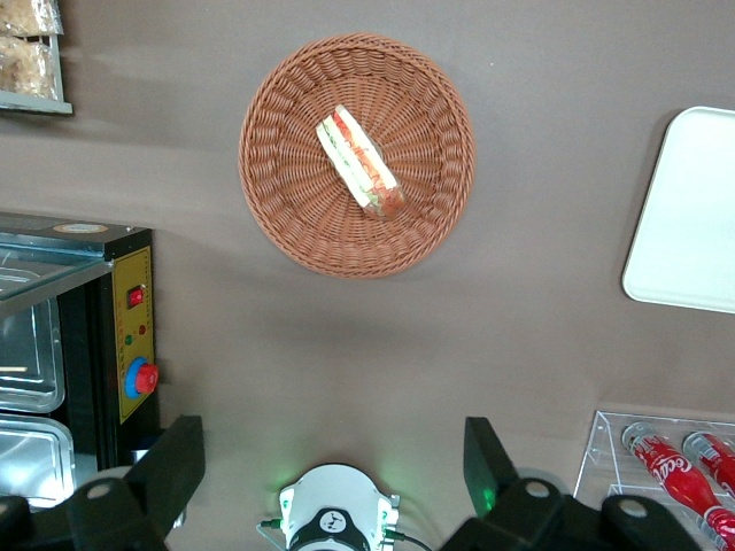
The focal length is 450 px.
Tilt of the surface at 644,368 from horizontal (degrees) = 0
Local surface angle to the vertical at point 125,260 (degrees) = 1
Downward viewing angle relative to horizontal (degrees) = 74
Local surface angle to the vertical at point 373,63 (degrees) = 30
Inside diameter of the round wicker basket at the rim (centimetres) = 27.5
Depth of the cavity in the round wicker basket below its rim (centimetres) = 4.3
